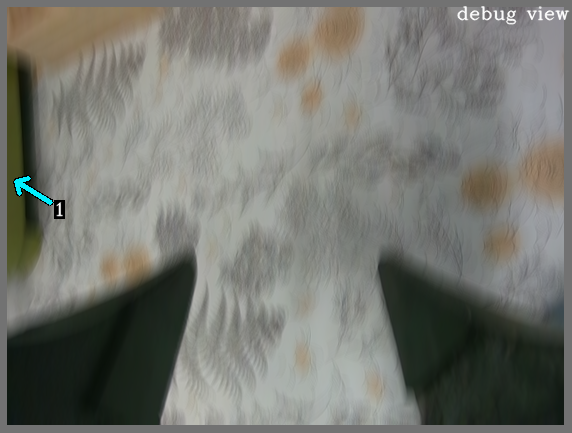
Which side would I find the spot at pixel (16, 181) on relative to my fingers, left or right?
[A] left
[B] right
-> A
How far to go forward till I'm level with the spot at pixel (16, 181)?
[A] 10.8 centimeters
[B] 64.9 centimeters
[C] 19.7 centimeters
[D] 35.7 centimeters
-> C
